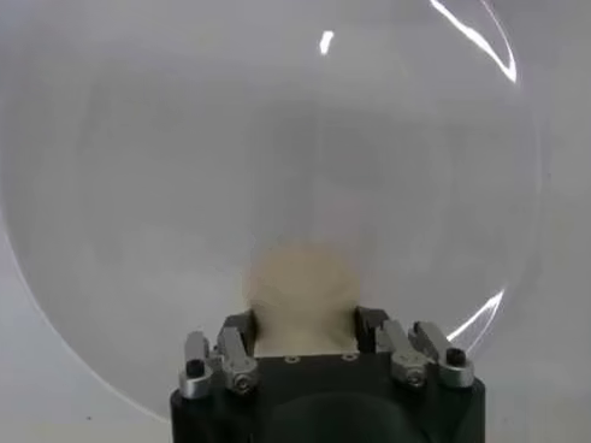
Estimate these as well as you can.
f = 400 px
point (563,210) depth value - 288 mm
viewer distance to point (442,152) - 263 mm
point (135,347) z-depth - 224 mm
